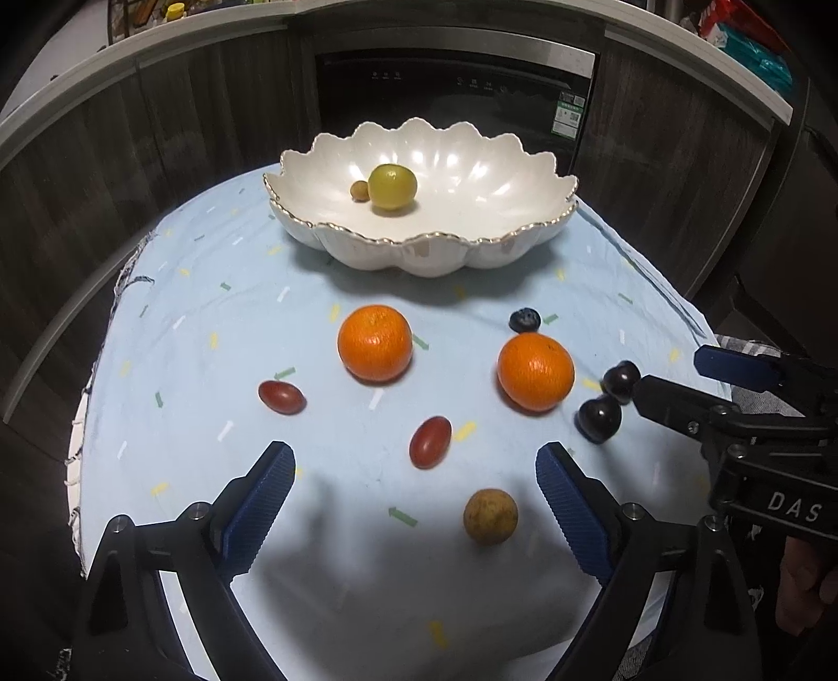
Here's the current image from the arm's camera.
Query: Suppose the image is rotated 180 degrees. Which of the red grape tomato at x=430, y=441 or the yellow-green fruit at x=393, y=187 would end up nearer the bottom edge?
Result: The yellow-green fruit.
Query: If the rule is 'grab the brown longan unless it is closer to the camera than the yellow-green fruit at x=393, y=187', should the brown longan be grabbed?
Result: No.
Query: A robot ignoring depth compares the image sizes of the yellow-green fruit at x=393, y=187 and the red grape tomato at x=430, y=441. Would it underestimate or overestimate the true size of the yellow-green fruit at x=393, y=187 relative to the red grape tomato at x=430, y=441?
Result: Underestimate.
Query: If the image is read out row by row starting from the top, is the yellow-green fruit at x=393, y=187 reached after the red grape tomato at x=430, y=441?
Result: No.
